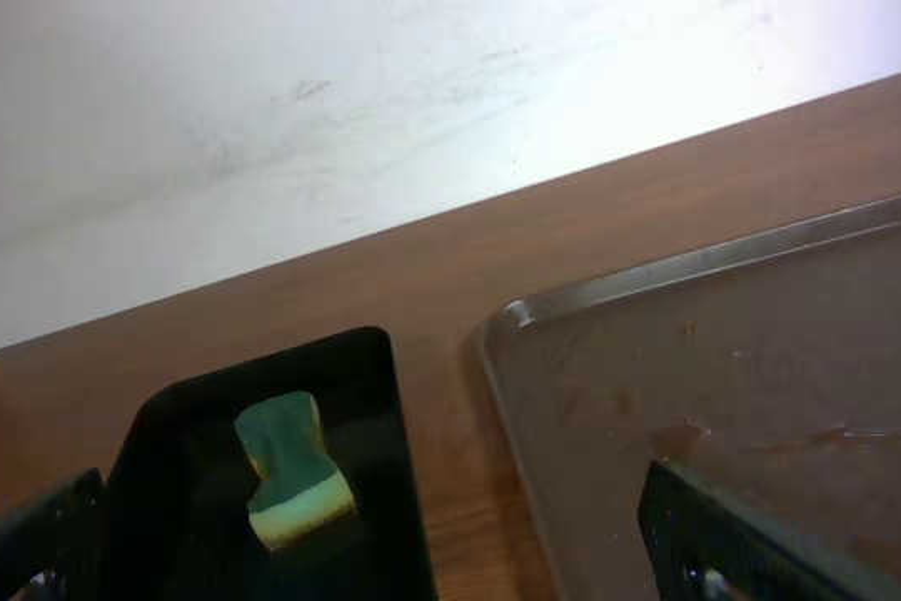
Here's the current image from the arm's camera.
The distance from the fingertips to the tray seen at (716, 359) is 28.3 cm.
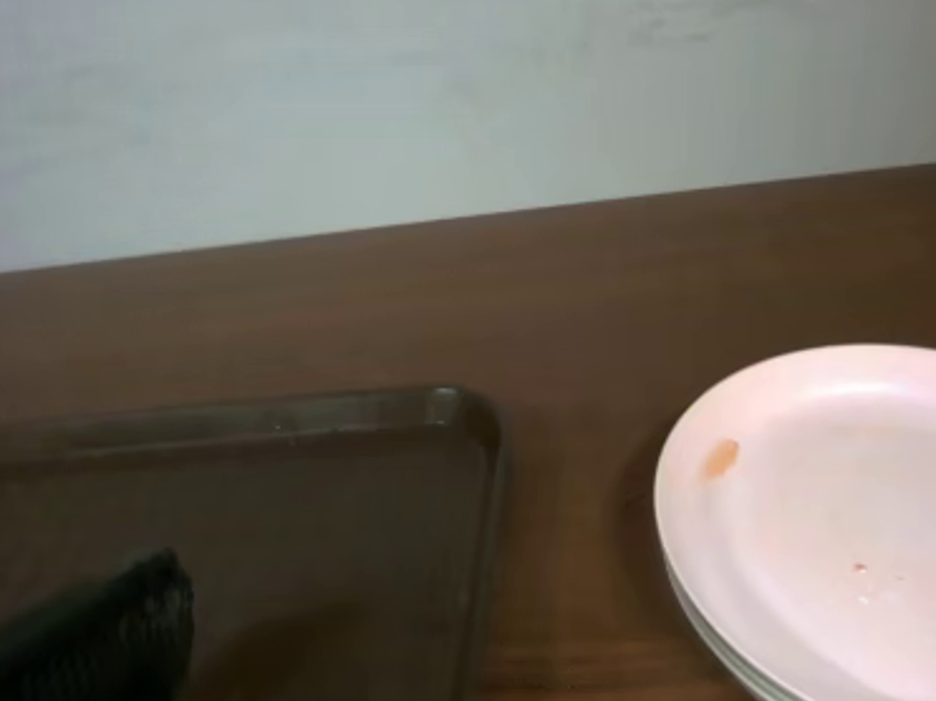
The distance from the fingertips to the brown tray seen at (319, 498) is 30.0 cm.
